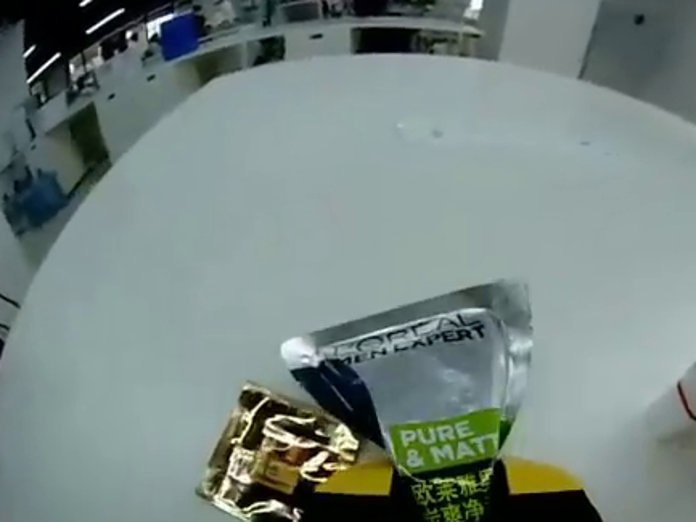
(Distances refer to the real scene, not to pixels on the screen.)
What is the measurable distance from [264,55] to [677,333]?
4.657 meters

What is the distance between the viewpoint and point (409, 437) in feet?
0.324

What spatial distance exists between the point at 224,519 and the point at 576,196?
351 millimetres

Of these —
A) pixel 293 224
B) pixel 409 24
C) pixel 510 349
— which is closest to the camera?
pixel 510 349

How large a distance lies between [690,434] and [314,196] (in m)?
0.312

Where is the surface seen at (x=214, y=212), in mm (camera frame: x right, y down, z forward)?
(-116, -44, 276)

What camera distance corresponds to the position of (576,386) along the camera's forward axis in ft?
0.445

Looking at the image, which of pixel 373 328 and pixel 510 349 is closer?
pixel 510 349

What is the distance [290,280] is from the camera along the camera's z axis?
8.22 inches

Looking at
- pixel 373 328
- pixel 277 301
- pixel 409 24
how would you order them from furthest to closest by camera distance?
pixel 409 24
pixel 277 301
pixel 373 328

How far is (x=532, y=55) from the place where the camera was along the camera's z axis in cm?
192.2

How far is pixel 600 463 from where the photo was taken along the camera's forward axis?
104 millimetres

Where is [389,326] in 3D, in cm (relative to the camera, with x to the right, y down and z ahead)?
(1.7, 2.7, 14.0)

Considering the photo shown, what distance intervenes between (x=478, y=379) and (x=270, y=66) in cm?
88.6

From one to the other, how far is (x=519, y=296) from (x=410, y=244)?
3.81 inches

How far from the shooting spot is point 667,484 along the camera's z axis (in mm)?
83

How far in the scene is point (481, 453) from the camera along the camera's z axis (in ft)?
0.294

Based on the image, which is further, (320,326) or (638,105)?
(638,105)

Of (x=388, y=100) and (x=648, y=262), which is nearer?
(x=648, y=262)

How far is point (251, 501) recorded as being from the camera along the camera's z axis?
117mm

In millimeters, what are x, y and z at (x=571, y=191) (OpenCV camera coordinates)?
(201, -73, 264)

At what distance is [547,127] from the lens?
38.4cm

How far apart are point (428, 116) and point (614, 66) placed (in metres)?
2.960
